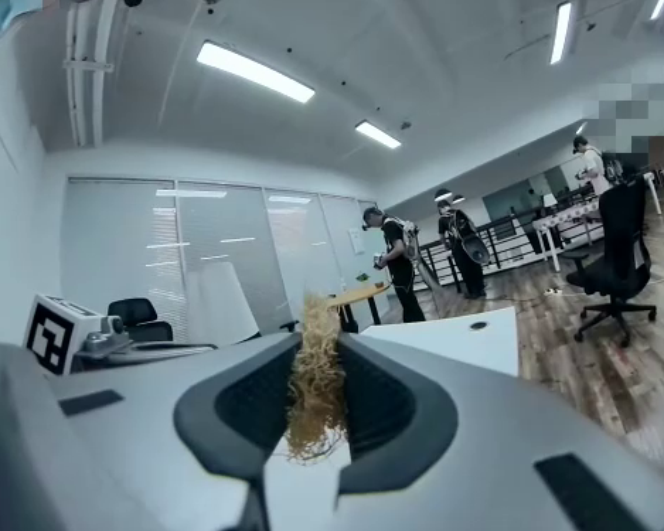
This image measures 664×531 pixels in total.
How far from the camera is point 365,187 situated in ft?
15.190

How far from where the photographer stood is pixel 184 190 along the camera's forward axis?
1.951 meters

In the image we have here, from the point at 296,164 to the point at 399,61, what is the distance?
239.5cm

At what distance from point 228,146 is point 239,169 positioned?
1.252ft

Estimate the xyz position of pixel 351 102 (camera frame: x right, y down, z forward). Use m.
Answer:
(0.357, -2.702, 2.945)

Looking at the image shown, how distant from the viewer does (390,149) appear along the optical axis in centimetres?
459.4

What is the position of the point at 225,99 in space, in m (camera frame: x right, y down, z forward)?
(-1.443, -2.193, 2.161)

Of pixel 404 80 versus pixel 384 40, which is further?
pixel 404 80

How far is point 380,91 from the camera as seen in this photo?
291.8 centimetres

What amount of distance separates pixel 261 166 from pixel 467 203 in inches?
264.02

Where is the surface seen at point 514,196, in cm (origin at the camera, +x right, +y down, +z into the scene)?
(574.7, -195.2, 530.3)

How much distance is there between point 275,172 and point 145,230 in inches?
76.66

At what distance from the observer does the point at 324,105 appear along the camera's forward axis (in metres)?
2.849

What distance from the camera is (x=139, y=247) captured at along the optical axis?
1.568 m

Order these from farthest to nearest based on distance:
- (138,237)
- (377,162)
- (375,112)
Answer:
(377,162)
(375,112)
(138,237)

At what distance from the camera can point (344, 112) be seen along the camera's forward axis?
3.129m

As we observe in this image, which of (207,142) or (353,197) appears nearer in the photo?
(207,142)

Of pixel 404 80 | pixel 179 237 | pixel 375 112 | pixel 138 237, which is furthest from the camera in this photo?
pixel 375 112

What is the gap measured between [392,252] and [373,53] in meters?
2.866

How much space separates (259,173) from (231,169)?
0.426 meters

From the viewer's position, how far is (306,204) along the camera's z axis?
321.5cm

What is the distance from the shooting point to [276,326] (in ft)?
7.899

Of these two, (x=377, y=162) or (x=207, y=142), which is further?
(x=377, y=162)
